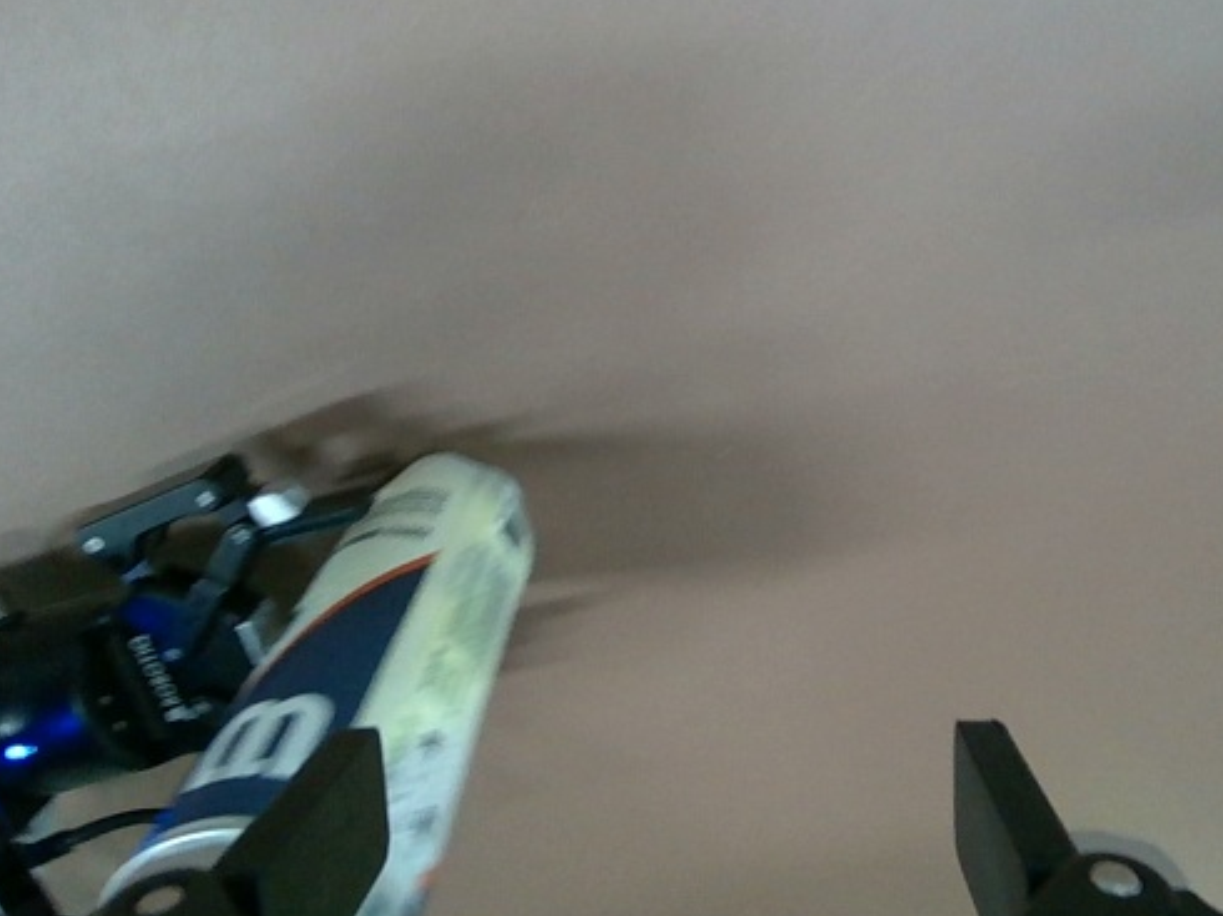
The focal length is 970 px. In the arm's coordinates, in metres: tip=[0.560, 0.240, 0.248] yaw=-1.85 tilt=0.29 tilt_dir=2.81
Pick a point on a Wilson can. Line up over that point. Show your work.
Wilson can: pixel (393, 645)
Spot straight below the gripper: (710, 295)
Error right in the picture ≈ -0.097 m
Error up in the picture ≈ -0.074 m
Picture right, in the arm's axes = (cos(yaw), sin(yaw)) = (cos(-1.85), sin(-1.85)) = (-0.276, -0.961)
Picture up, in the arm's axes = (-sin(yaw), cos(yaw)) = (0.961, -0.276)
Move = error right × picture right + error up × picture up = -0.097 × (-0.276, -0.961) + (-0.074) × (0.961, -0.276) = (-0.044, 0.114) m
New position = tip + move = (0.560, 0.240) + (-0.044, 0.114) = (0.516, 0.354) m
Distance to move = √((-0.044)² + 0.114²) = 0.122 m
Lined up already (within 0.02 m)? 0.122 ≥ 0.02, so no
